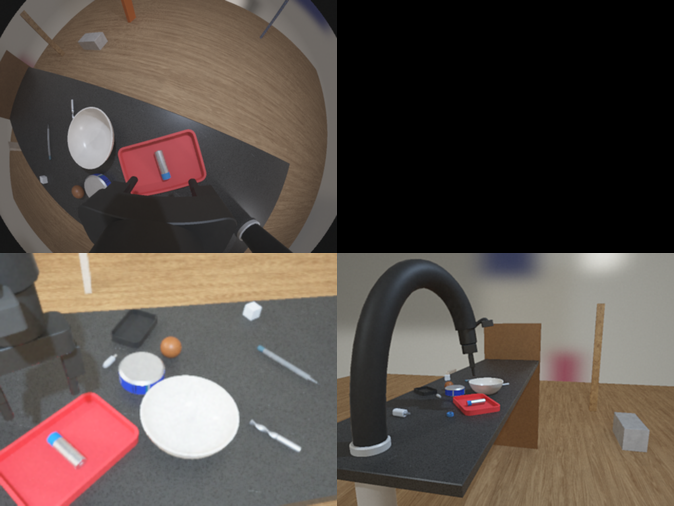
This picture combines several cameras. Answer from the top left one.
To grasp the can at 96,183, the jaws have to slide left.
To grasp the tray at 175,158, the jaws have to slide right.
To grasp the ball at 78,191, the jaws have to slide left.
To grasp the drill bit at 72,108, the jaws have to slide left.
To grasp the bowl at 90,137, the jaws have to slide left.
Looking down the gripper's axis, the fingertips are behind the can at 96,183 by 8.2 cm.
